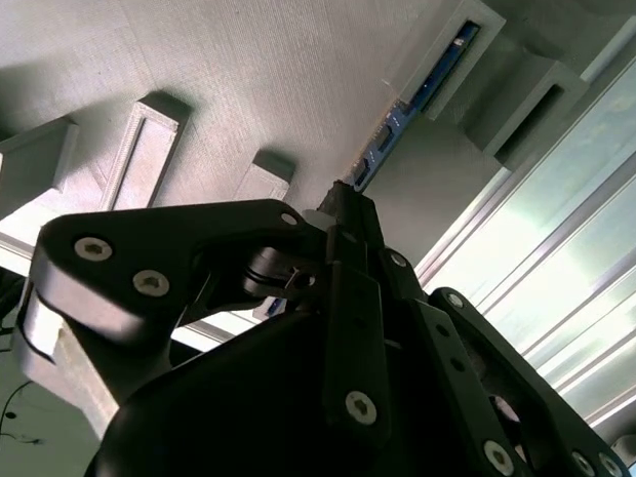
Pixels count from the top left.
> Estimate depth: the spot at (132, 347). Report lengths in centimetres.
7.1
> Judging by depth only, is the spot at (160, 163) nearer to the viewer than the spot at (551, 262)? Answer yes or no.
yes
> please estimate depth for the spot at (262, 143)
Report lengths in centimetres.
16.4
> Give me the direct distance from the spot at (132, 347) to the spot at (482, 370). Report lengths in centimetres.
8.8
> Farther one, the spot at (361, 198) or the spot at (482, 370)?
spot at (361, 198)
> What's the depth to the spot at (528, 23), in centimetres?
14.0
